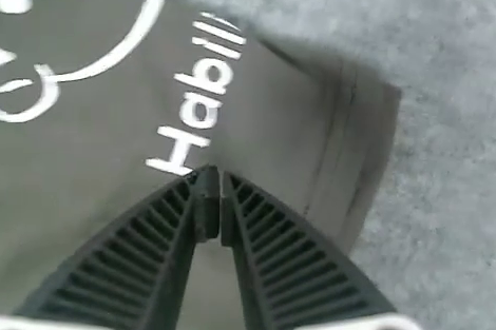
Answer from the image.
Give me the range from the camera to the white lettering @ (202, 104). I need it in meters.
0.197 meters
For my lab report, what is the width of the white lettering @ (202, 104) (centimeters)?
1.6 centimeters
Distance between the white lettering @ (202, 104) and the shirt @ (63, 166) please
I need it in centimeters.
5.8 centimeters
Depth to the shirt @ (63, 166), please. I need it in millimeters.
184 millimeters
